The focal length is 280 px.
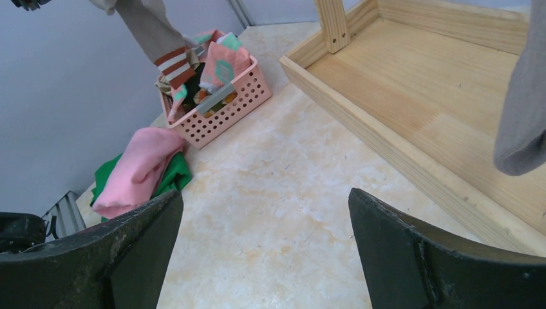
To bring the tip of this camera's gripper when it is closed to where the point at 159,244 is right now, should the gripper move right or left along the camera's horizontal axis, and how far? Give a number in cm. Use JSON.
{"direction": "left", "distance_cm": 4.4}

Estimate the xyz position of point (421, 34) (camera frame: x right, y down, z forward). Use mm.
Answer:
(253, -208, 471)

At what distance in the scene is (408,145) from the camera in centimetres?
29.7

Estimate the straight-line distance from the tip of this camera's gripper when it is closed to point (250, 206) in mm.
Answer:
275

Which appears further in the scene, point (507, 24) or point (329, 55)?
point (329, 55)

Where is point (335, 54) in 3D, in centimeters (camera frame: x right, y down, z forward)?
(12.3, -20.3, 55.3)

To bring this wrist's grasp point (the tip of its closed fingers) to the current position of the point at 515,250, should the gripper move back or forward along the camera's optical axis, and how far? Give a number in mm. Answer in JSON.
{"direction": "forward", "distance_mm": 69}

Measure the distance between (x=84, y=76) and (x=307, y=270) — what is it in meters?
0.706

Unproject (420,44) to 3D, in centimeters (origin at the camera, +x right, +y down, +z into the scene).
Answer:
(24.4, -18.5, 45.7)

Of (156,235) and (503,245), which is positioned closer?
(156,235)

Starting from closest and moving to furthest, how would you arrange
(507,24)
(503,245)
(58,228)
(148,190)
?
(503,245) → (507,24) → (148,190) → (58,228)

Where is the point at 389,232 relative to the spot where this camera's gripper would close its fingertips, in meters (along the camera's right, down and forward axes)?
(0.046, 0.007, -0.049)

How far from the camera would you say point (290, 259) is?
33.7 centimetres

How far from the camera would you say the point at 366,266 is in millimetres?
125

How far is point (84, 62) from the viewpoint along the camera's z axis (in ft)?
2.210

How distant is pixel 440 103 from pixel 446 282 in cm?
36.5

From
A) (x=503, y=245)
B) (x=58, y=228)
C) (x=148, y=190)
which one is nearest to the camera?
(x=503, y=245)

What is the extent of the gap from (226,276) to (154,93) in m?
0.626

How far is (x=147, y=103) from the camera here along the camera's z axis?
80.1cm

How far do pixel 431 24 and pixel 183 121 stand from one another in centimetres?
45.8

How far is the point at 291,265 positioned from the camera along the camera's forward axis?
33.2 cm

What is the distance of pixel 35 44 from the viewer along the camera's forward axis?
607 millimetres

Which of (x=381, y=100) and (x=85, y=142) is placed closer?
(x=381, y=100)

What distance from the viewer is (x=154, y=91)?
80.3 cm

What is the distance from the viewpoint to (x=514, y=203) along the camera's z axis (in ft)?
0.856

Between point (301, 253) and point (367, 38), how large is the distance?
0.428 meters

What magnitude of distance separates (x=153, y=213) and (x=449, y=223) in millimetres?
288
